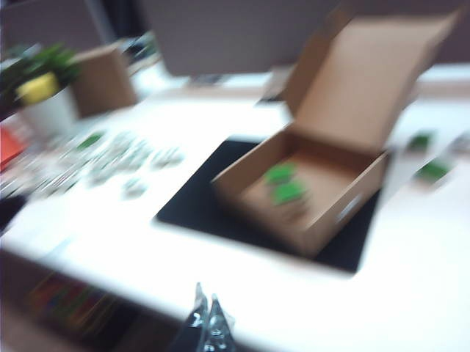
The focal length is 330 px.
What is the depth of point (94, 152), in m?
0.884
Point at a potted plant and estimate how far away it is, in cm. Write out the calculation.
Pixel: (45, 87)
Opposite edges: (39, 51), (39, 138)
Size in pixels = 138 - 51 = 87 px
Actual size ≈ 24.2 cm
Distance = focal length · actual size / size in pixels = 330 · 24.2 / 87 = 91.8 cm
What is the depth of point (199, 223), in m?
0.570
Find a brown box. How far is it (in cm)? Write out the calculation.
Pixel: (107, 76)
Opposite edges: (71, 88), (128, 72)
Size in pixels = √((128 - 71)² + (88 - 72)²) = 59 px
Actual size ≈ 18.4 cm
Distance = focal length · actual size / size in pixels = 330 · 18.4 / 59 = 102.9 cm
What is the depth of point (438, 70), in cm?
80.1
